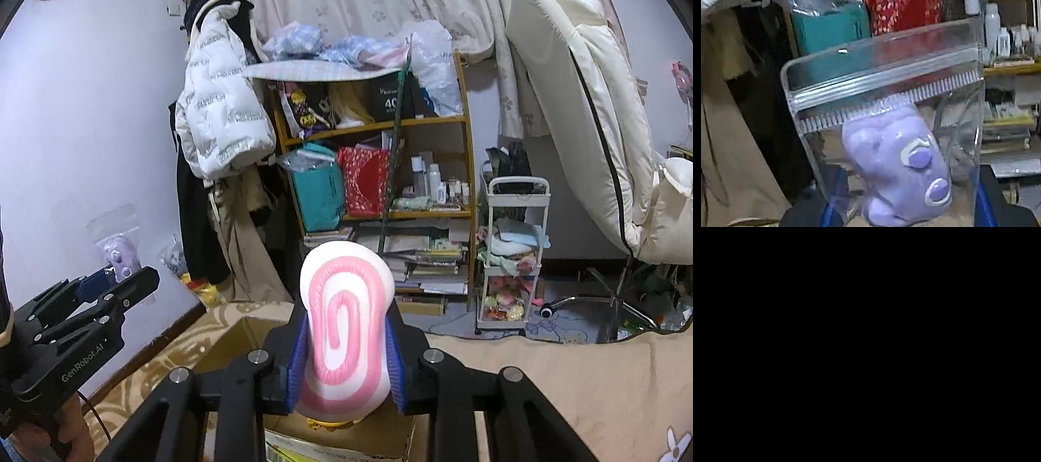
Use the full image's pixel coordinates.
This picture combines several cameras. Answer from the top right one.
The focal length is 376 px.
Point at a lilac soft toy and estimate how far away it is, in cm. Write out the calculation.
Pixel: (898, 169)
Edges: (859, 178), (942, 154)
Span in pixels = √((942 - 859)² + (178 - 154)²) = 86 px
Actual span ≈ 2.4 cm
Depth = focal length · actual span / span in pixels = 376 · 2.4 / 86 = 10.5 cm
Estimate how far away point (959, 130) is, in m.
0.10
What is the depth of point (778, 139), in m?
1.09
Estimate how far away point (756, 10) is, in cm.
106.4
